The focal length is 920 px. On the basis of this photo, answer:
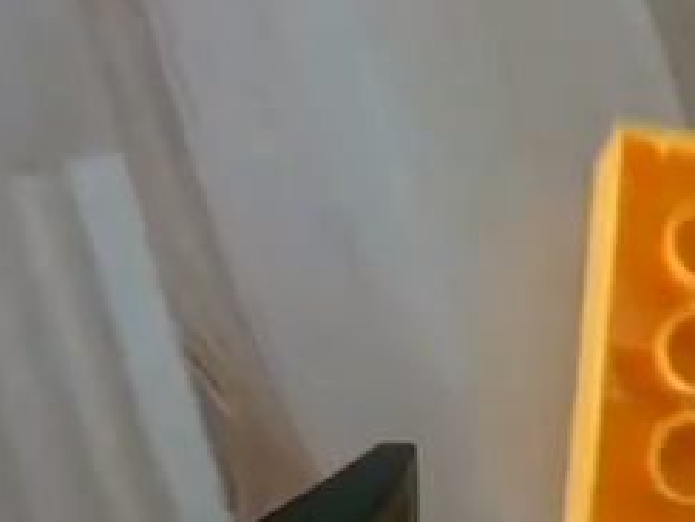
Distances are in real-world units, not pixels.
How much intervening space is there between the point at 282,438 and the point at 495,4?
0.081 meters

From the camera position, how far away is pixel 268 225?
15.4 centimetres

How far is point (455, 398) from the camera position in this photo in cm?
14.6

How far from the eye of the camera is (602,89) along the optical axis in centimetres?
15.4

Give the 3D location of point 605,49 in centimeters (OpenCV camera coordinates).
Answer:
(4.4, -3.6, 15.5)

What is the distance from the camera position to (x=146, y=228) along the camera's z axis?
0.512 feet

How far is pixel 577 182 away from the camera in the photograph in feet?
0.495

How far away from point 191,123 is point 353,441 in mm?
58

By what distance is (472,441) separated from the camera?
14.4 cm

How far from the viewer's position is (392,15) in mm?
160

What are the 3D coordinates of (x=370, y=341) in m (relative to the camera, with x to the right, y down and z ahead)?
(0.004, 0.013, 0.149)

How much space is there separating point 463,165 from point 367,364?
3.6 centimetres

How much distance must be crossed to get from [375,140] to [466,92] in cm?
1.7

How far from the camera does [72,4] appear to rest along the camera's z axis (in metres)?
0.165

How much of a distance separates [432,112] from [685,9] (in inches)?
1.89

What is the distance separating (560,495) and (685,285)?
4.0 cm

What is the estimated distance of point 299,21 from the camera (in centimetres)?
16.1

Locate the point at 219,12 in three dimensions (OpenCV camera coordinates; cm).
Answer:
(-2.0, -4.1, 16.3)
